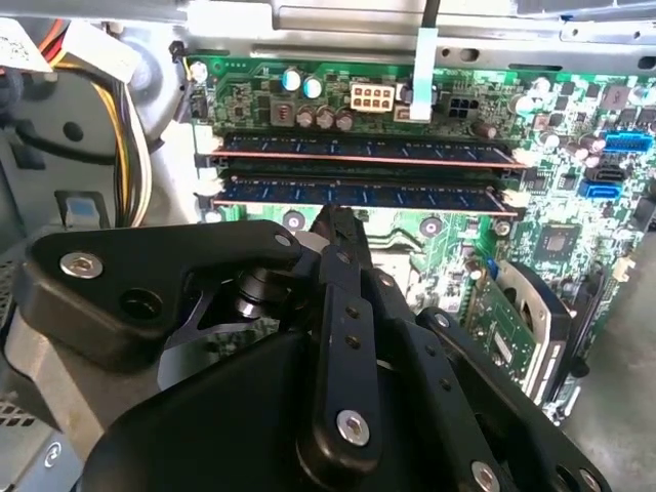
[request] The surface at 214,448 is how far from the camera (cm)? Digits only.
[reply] 5.6
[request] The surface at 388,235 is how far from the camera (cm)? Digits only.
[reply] 22.4
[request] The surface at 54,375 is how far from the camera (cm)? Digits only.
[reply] 6.3
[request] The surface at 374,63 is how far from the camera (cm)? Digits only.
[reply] 18.6
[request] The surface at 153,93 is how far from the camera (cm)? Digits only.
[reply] 19.9
